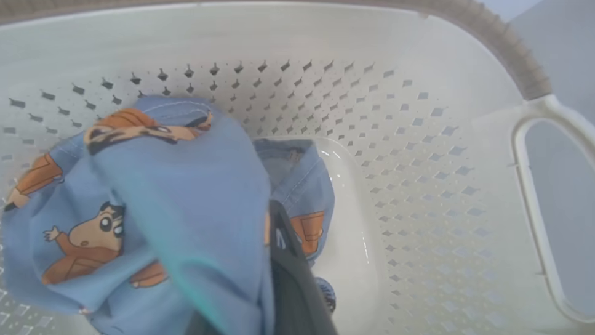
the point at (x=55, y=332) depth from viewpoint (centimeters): 17.4
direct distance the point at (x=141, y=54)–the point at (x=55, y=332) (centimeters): 18.7
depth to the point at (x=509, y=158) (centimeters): 15.4
